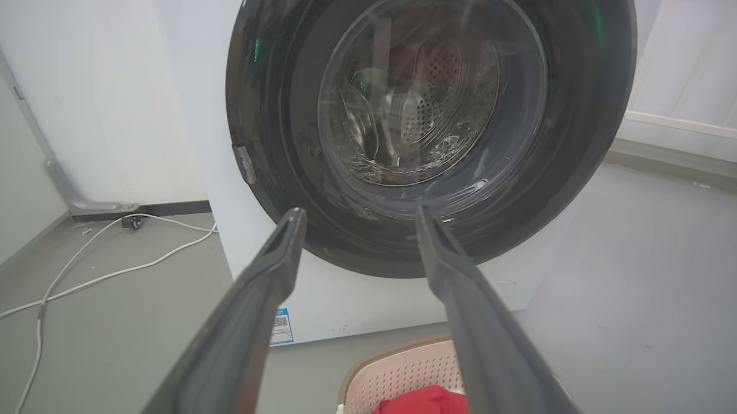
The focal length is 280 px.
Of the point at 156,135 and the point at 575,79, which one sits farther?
the point at 156,135

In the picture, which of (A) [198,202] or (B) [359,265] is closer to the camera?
(B) [359,265]

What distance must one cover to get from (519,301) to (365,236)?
0.455 meters

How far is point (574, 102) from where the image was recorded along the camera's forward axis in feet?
1.212

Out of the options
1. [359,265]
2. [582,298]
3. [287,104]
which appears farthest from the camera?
[582,298]

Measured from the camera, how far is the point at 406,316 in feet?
1.992

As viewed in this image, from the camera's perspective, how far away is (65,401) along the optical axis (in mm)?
517

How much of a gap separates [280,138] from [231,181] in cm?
10.3

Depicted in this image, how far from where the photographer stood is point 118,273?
817 mm

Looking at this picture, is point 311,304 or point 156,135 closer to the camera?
point 311,304

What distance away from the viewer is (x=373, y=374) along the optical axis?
45.4cm

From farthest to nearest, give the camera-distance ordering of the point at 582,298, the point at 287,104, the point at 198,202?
the point at 198,202
the point at 582,298
the point at 287,104

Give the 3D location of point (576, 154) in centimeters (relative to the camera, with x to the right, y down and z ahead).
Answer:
(30.4, -6.5, 40.4)

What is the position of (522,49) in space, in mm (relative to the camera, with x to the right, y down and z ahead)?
(199, -192, 355)

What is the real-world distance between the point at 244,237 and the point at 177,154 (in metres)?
0.746

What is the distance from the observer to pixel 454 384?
0.496 meters

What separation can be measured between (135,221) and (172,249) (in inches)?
9.68

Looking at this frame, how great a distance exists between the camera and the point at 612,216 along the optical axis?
41.42 inches

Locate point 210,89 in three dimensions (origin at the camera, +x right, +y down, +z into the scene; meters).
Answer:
(-0.179, -0.125, 0.320)

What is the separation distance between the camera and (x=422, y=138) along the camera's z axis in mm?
456

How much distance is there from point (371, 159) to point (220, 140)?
214mm

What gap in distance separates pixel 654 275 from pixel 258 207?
1.111 metres

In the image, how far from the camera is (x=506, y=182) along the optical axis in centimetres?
44.1
